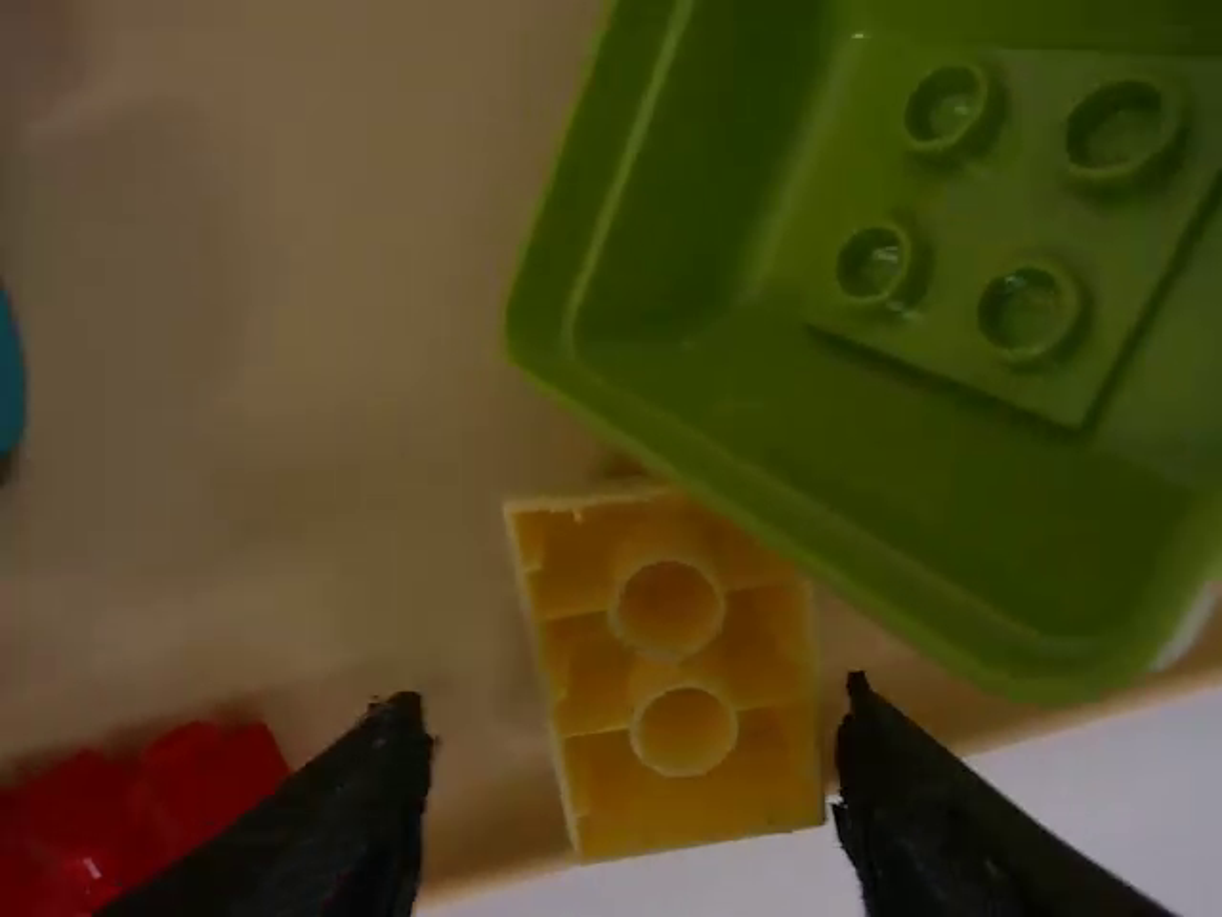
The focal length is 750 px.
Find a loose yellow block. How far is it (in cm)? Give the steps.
Location: (667, 667)
Endpoints: (545, 683), (811, 642)
Size in the image = √((811 - 545)² + (683 - 642)²) = 269 px
Real size ≈ 3.2 cm
Depth = focal length · real size / size in the image = 750 · 3.2 / 269 = 8.9 cm
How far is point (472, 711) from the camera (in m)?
0.110
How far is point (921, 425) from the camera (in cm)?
7.3
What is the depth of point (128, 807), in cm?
9.2
